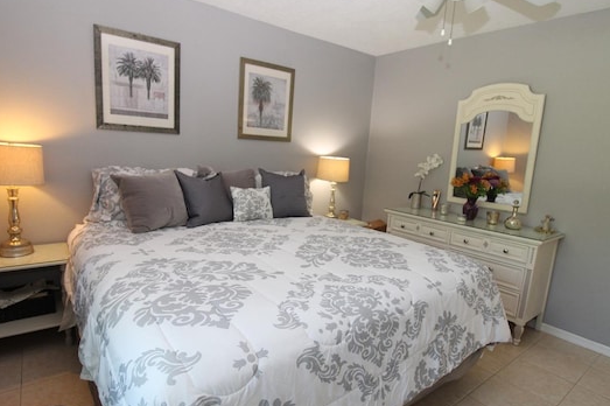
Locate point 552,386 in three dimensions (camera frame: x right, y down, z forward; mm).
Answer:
(1517, 1132, 2215)

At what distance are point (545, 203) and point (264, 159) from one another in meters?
2.43

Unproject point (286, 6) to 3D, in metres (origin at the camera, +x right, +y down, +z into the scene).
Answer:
(-0.15, -1.53, 2.84)

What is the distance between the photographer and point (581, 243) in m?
2.77

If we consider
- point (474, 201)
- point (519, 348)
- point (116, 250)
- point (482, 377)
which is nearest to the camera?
point (116, 250)

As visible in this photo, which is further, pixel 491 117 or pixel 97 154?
pixel 491 117

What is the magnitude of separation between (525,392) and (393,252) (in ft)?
3.80

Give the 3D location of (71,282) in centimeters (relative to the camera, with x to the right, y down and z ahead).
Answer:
(-132, 45, 198)

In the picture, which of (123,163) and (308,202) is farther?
(308,202)

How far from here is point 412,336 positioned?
4.94ft

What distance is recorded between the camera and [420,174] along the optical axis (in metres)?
3.73

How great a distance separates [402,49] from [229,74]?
6.30 ft

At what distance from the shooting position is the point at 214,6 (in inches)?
115

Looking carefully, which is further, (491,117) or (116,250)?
(491,117)

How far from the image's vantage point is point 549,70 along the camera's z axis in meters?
2.89

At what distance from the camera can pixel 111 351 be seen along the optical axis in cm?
112

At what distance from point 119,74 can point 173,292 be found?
195 centimetres

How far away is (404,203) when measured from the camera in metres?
3.99

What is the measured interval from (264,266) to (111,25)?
81.6 inches

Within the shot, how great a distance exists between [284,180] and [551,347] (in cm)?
241

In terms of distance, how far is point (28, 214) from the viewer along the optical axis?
2336mm

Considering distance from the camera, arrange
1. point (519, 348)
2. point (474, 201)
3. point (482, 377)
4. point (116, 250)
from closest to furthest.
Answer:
point (116, 250) → point (482, 377) → point (519, 348) → point (474, 201)

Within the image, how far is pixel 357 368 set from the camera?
1294 mm
